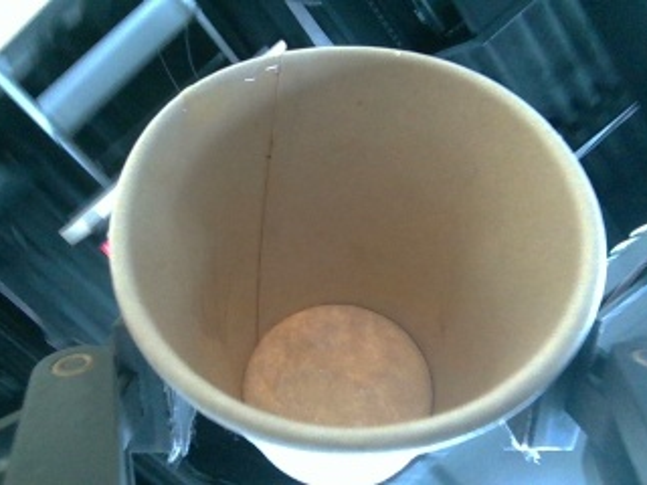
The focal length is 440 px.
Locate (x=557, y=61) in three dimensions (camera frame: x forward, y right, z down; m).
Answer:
(1.806, 0.928, -0.722)

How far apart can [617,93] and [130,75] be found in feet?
6.55

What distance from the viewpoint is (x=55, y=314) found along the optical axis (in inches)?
70.72

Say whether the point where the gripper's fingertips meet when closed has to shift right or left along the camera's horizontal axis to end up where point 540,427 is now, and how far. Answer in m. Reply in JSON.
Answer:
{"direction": "right", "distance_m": 0.035}

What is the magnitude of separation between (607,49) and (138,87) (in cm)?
189.6

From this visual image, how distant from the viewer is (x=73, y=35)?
1.65 meters

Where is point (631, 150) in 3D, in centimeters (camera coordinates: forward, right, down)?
(191.7, 128.7, -38.5)

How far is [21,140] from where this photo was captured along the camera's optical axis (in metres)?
1.70

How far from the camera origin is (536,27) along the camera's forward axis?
1.75 m

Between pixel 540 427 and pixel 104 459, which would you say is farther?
pixel 540 427

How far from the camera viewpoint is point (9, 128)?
1.68 meters

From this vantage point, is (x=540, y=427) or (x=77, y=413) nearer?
(x=77, y=413)

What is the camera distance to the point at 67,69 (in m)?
1.70

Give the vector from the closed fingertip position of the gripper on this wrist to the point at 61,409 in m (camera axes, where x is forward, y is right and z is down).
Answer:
(-0.058, -0.035, 0.015)

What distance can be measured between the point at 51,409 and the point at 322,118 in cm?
6.9

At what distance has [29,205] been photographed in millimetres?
1734

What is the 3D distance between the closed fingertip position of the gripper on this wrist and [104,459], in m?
0.07

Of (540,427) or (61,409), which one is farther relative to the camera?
(540,427)

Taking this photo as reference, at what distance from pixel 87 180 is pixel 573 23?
6.742 feet

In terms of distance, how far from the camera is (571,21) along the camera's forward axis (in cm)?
173.9

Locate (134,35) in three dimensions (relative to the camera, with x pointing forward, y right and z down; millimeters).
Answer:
(1637, -728, -798)

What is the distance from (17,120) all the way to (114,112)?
37.4 cm

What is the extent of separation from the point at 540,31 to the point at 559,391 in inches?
80.32

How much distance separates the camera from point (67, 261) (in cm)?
181.3
